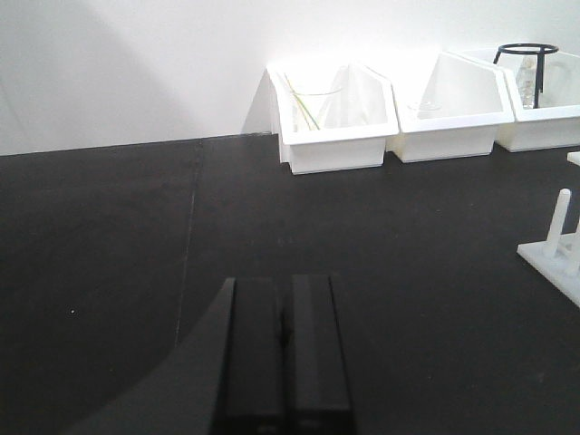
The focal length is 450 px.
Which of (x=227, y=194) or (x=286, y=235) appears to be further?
(x=227, y=194)

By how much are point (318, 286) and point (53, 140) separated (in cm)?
80.0

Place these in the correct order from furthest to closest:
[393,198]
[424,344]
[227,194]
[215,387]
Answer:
1. [227,194]
2. [393,198]
3. [424,344]
4. [215,387]

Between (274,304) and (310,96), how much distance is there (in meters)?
0.710

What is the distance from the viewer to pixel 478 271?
0.412 meters

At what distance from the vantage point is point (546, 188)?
0.547 metres

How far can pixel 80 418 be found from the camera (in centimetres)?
29.6

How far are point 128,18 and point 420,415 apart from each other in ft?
2.514

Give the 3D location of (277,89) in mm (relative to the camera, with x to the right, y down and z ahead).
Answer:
(-3, -151, 617)

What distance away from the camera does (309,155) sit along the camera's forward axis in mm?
618

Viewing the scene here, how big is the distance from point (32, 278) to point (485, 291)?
424mm

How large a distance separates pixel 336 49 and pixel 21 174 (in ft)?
1.805

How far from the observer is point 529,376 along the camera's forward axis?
0.305m

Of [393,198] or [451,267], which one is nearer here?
[451,267]

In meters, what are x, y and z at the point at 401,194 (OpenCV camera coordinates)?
(0.152, -0.005, 0.557)

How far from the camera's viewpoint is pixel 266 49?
75.8cm

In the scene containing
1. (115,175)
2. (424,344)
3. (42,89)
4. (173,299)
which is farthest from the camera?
(42,89)

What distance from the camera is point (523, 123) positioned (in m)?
0.625

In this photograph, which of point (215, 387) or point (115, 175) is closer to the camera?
point (215, 387)

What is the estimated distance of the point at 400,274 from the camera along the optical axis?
415 mm

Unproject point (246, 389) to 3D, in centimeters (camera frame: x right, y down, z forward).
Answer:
(-0.6, 3.3, 7.8)

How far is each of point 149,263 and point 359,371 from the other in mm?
406

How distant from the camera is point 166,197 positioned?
59.6cm
